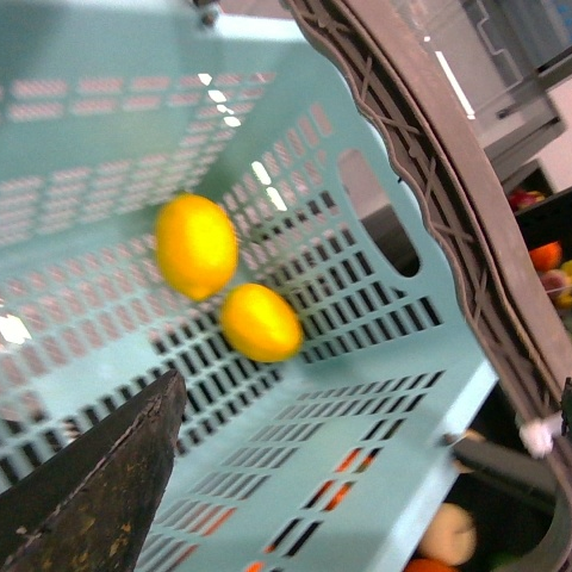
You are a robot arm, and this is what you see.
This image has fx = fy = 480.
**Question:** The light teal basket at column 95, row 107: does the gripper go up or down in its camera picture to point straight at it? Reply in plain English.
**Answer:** Up, as the camera sees it.

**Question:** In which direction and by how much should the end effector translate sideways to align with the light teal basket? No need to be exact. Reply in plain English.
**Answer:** Around 14 centimeters to the left.

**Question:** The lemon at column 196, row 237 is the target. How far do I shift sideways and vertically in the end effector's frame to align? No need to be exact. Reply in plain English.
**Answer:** It's 11 centimeters to the left and 8 centimeters down.

